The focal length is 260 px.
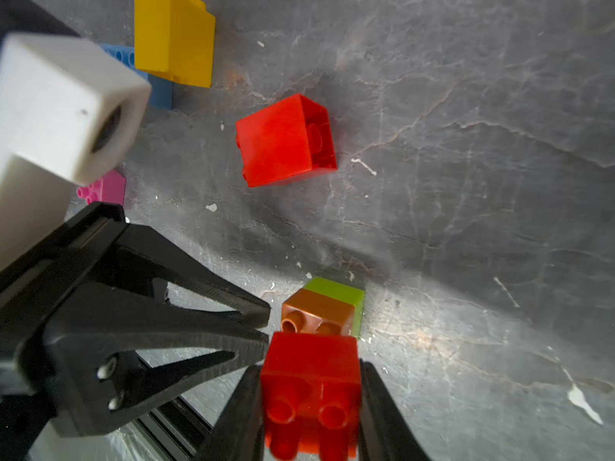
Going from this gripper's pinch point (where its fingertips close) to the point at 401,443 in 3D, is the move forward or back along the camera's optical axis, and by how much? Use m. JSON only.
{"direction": "back", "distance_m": 0.035}

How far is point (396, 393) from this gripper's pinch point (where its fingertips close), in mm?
82

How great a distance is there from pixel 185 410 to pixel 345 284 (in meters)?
0.227

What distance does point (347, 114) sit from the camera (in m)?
0.134

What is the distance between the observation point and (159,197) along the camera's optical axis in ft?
0.715

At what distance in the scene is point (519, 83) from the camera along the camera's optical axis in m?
0.101

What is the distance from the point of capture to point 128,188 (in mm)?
236

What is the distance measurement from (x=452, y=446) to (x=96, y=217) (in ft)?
0.720

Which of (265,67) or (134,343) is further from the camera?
(265,67)

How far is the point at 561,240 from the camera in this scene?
0.340ft

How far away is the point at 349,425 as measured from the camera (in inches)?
3.11

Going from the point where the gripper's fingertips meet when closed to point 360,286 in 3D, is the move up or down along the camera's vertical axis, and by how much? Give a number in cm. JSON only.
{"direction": "up", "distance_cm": 2.1}

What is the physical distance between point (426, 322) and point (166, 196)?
0.684ft

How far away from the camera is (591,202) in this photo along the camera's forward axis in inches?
3.85

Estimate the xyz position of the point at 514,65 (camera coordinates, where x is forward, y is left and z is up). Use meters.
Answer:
(0.101, -0.082, 0.061)

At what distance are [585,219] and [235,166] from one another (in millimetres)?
178

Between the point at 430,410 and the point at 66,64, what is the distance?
0.644ft

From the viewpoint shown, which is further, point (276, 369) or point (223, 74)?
point (223, 74)

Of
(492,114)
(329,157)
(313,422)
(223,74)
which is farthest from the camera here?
(223,74)

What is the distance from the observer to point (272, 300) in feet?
0.588

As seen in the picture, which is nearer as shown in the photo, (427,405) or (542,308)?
(542,308)

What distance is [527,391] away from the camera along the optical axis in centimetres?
11.8

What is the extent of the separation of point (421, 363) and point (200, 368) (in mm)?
113

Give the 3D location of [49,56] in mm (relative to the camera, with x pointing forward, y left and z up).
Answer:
(59, 59, 37)

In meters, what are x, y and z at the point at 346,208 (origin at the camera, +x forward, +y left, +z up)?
(0.143, -0.022, 0.011)

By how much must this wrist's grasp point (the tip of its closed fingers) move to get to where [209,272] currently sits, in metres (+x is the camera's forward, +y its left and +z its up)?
(0.036, 0.051, 0.031)

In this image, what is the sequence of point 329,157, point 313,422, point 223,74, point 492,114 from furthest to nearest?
point 223,74 → point 329,157 → point 492,114 → point 313,422
